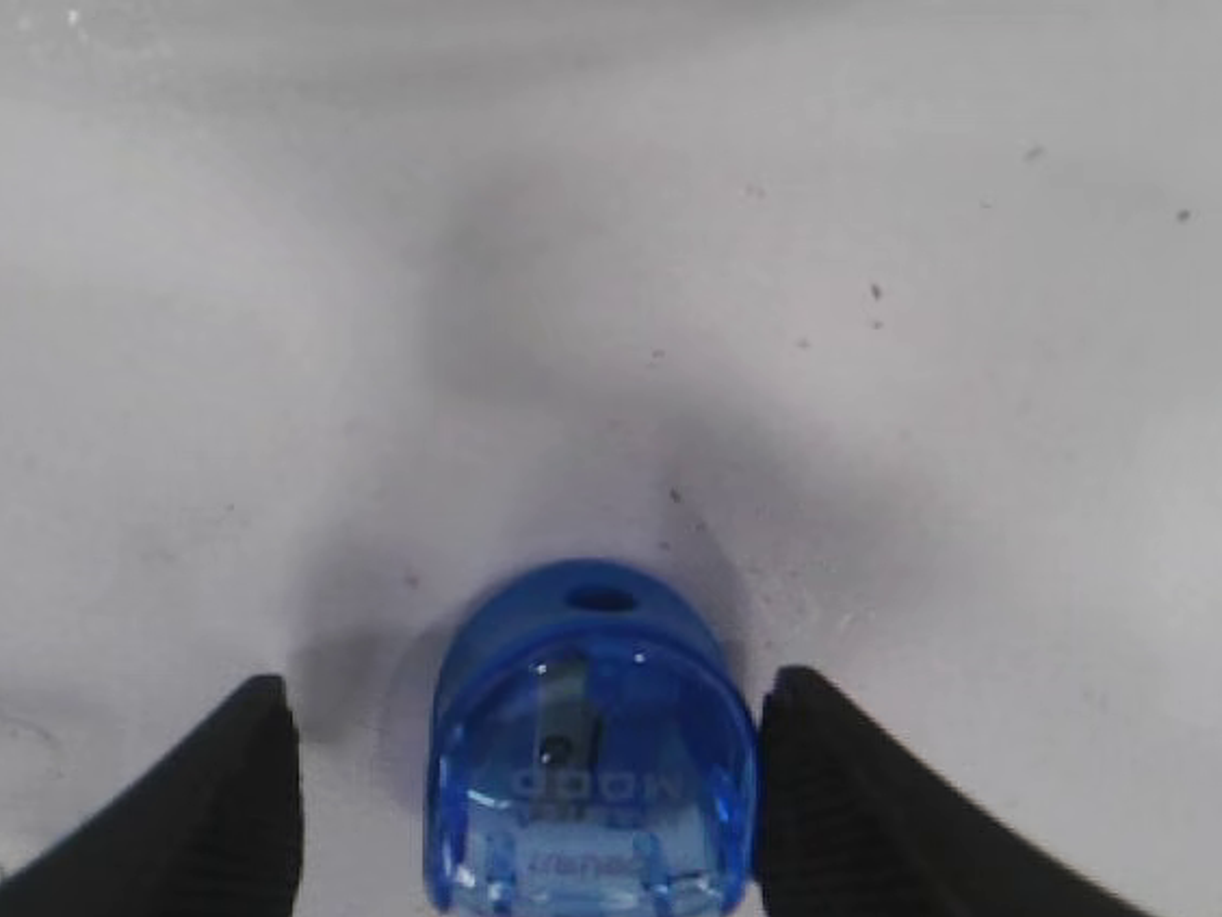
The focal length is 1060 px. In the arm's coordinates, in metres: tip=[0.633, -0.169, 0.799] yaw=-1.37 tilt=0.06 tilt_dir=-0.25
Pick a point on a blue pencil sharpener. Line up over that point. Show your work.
Blue pencil sharpener: pixel (590, 775)
Spot straight below the gripper: (522, 702)
Gap right in the image ≈ 0.006 m
Gap up in the image ≈ -0.003 m
Image right, in the arm's axes = (cos(yaw), sin(yaw)) = (cos(-1.37), sin(-1.37)) = (0.199, -0.980)
Image up, in the arm's axes = (-sin(yaw), cos(yaw)) = (0.980, 0.199)
Move = gap right × image right + gap up × image up = 0.006 × (0.199, -0.980) + (-0.003) × (0.980, 0.199) = (-0.002, -0.006) m
Goal = tip + move = (0.633, -0.169) + (-0.002, -0.006) = (0.631, -0.175) m
Distance to move = √((-0.002)² + (-0.006)²) = 0.006 m
Lined up already (within 0.02 m)? 0.006 < 0.02, so yes
